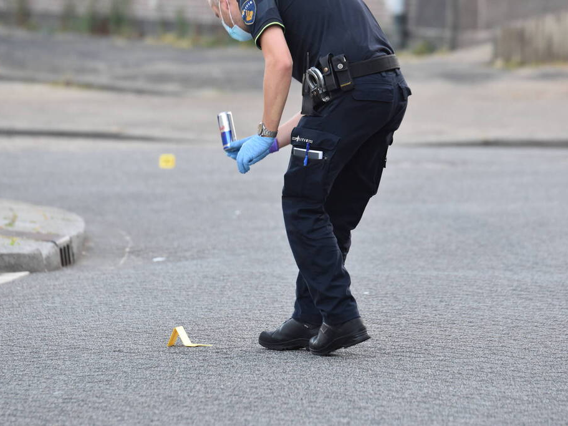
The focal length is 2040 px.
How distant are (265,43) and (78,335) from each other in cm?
193

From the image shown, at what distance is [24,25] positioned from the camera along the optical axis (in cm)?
4915

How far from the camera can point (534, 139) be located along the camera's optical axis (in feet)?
91.4

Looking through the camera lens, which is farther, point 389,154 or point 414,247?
point 389,154

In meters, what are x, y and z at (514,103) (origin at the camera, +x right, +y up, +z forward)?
(3.88, 1.85, 34.47)

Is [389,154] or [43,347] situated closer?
[43,347]

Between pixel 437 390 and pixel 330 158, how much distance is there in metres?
1.07

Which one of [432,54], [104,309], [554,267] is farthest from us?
[432,54]

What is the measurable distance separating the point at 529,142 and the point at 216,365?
65.7 feet

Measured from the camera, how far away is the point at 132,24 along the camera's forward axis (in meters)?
50.4

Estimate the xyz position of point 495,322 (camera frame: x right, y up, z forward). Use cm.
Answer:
(99, -51, 959)

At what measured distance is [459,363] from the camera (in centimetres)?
822

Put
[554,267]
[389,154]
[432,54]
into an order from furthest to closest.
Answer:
[432,54]
[389,154]
[554,267]

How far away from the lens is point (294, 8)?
8.04 metres

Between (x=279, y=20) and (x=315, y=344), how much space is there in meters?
1.41

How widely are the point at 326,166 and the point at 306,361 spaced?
34.5 inches

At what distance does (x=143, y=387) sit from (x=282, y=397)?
0.58 metres

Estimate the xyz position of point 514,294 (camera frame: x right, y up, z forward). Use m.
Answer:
(1.23, -0.43, 10.90)

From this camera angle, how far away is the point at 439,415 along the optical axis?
6.98 m

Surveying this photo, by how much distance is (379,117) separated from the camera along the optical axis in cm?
815

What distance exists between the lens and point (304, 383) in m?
7.72

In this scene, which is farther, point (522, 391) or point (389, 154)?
point (389, 154)

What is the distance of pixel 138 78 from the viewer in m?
40.0
